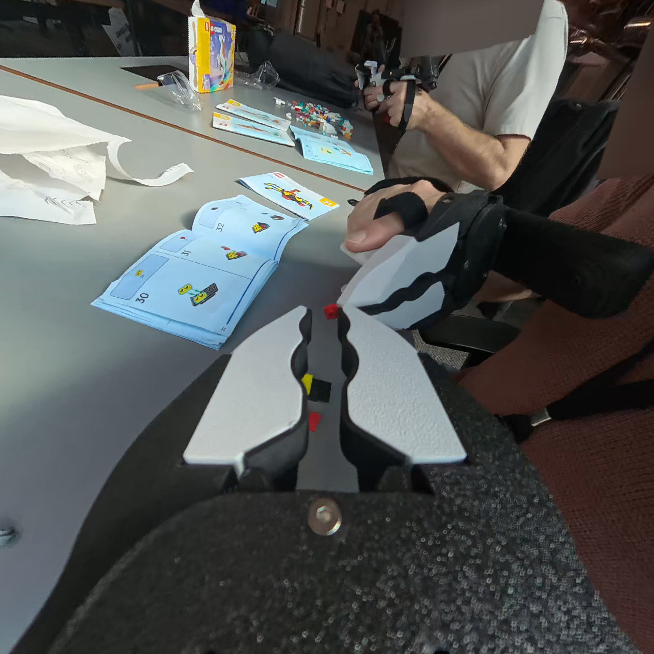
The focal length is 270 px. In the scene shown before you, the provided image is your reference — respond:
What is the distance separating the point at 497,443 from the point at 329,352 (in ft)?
0.599

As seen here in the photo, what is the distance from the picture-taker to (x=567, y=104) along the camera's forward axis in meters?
0.807

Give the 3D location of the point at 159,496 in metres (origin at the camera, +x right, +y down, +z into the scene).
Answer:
(-0.034, 0.034, 0.055)

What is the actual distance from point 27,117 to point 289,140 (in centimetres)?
48.7

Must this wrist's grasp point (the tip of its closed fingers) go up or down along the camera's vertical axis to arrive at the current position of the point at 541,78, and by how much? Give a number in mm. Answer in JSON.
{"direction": "up", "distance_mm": 550}

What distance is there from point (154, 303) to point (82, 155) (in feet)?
0.817

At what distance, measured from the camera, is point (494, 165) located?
0.682 meters

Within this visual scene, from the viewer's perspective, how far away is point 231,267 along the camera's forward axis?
0.256 metres

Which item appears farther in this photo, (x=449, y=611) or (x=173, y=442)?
(x=173, y=442)

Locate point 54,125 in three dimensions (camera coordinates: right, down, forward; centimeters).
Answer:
(-27.9, -20.6, 28.1)

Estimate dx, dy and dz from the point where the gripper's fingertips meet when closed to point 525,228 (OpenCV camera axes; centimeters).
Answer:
(13.9, -5.9, 4.8)

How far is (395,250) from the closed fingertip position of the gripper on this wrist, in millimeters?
51

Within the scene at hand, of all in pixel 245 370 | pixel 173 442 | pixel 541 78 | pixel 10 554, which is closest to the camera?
pixel 173 442

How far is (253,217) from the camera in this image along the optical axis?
32.9 cm

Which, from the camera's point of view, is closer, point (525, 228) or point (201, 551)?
point (201, 551)

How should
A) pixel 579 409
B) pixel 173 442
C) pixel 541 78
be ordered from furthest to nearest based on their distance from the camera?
pixel 541 78 → pixel 579 409 → pixel 173 442

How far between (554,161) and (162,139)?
1.005 m

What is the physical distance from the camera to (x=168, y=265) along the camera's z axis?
0.240m

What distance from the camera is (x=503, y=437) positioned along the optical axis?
0.221ft

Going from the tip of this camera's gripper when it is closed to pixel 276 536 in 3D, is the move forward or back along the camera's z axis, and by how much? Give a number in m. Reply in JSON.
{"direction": "back", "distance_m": 0.097}

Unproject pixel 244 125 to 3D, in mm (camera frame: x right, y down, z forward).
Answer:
(-190, -463, 632)

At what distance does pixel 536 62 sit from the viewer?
0.608 m

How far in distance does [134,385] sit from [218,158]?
445mm

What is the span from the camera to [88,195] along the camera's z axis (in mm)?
296

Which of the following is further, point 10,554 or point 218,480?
point 10,554

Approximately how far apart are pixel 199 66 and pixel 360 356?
3.120ft

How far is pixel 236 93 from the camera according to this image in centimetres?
84.9
